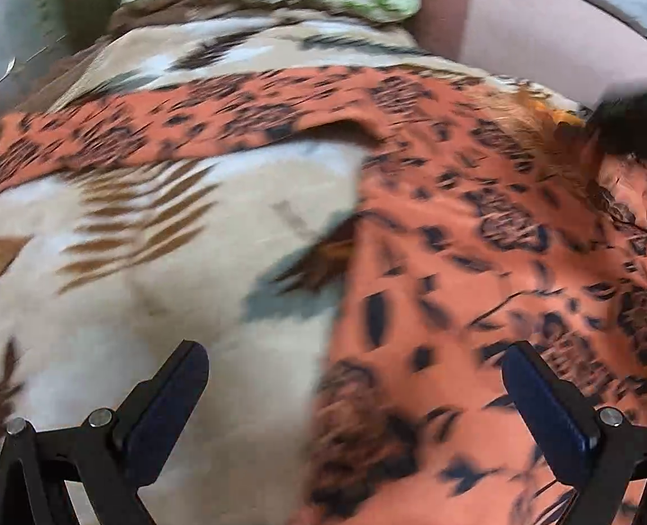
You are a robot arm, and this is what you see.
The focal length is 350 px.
distant one of the cream blanket at [120, 263], the spot at [188, 66] - The spot at [188, 66].
pinkish cushion (x, y) - [541, 21]
